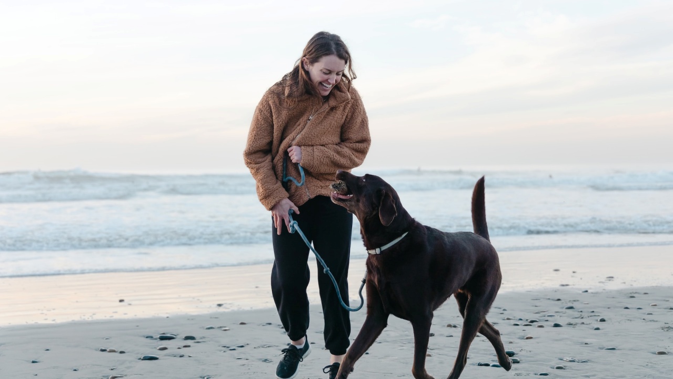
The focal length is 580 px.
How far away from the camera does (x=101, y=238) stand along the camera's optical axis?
10.1m

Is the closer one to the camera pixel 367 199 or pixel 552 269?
pixel 367 199

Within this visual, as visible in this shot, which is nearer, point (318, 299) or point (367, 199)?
point (367, 199)

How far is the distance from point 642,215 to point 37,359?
13.1 m

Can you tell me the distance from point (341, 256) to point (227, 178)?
20982mm

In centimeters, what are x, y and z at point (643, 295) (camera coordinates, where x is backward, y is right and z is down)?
(-603, 320, 110)

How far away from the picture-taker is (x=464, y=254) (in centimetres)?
323

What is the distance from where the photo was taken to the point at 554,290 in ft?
21.0

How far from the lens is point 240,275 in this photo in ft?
24.2

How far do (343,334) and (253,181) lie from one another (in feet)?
62.7

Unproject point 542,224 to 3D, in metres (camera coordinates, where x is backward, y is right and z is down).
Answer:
(-11.92, 4.25, 0.72)

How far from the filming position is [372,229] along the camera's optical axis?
3.01 metres

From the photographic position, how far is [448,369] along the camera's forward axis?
383 cm

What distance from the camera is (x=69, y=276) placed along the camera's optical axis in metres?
7.25

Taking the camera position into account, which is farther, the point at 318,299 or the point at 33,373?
the point at 318,299

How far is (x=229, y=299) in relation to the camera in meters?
6.06

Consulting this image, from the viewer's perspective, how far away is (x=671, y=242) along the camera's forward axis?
9956 mm

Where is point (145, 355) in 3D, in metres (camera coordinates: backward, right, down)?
(-4.21, -1.39, 1.20)

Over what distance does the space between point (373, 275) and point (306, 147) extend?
0.83m

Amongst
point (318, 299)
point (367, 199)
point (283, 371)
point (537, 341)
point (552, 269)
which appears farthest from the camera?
point (552, 269)

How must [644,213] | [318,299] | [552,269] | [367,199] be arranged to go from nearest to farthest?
[367,199] < [318,299] < [552,269] < [644,213]

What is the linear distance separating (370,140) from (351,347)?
1.24 metres

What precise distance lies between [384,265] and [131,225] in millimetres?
9708
